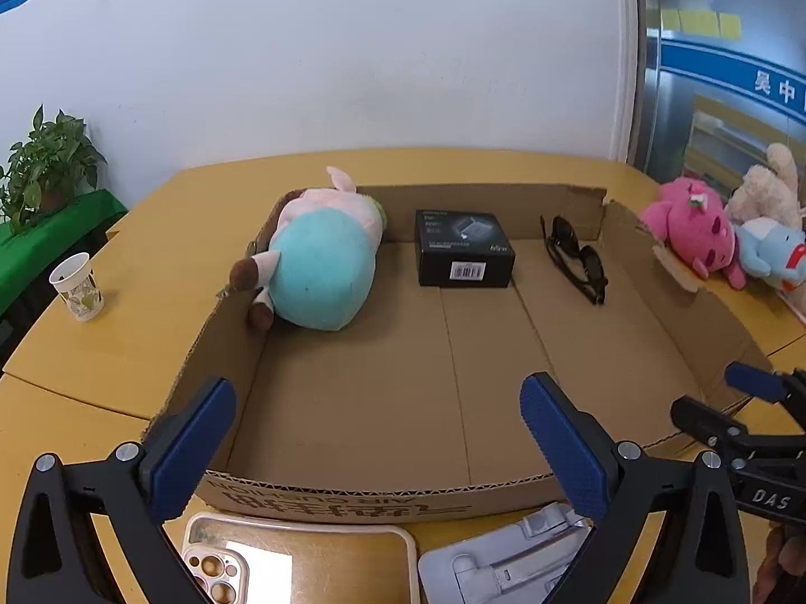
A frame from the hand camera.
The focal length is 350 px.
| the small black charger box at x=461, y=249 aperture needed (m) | 0.103 |
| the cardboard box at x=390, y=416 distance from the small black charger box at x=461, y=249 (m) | 0.181 |
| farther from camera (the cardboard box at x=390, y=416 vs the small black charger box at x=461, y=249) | small black charger box |
